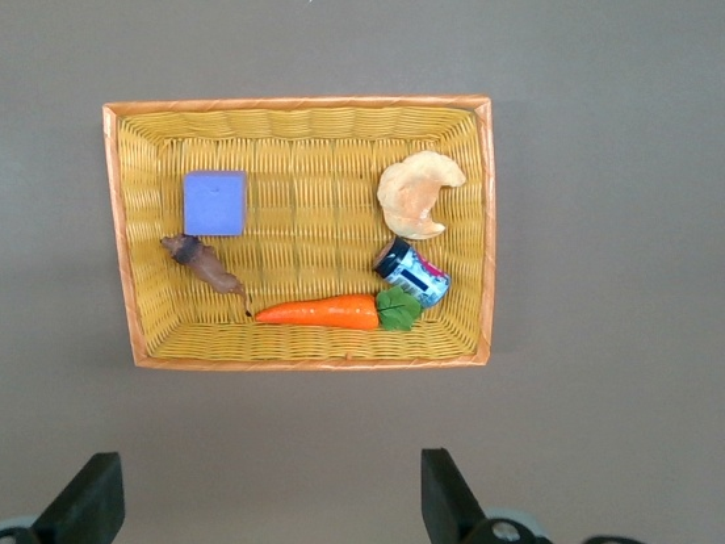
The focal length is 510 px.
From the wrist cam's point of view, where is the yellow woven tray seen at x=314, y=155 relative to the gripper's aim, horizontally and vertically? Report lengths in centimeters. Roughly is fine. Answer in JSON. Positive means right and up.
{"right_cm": 2, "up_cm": 14}
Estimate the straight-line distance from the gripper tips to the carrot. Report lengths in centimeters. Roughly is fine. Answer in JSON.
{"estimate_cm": 41}
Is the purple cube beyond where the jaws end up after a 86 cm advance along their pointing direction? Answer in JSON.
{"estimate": false}
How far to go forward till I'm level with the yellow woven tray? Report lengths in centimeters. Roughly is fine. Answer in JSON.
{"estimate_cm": 42}
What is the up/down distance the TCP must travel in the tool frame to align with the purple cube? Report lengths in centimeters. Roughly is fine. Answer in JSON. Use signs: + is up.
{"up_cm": 10}
